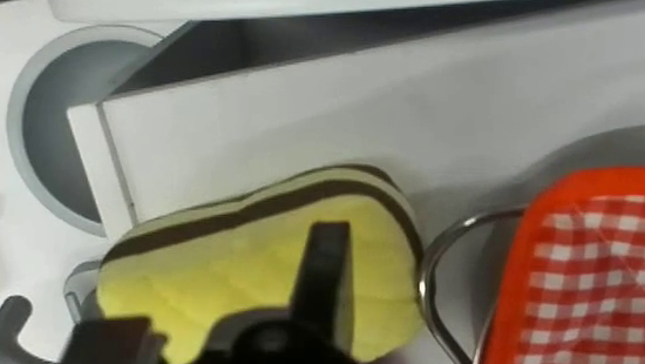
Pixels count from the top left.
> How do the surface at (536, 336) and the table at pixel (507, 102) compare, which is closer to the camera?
The surface at (536, 336) is closer to the camera.
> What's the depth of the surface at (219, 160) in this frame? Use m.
Somewhere near 0.259 metres.
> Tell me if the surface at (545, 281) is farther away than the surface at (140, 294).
Nope
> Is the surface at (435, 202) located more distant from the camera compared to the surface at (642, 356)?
Yep
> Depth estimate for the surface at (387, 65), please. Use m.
Around 0.244 metres.
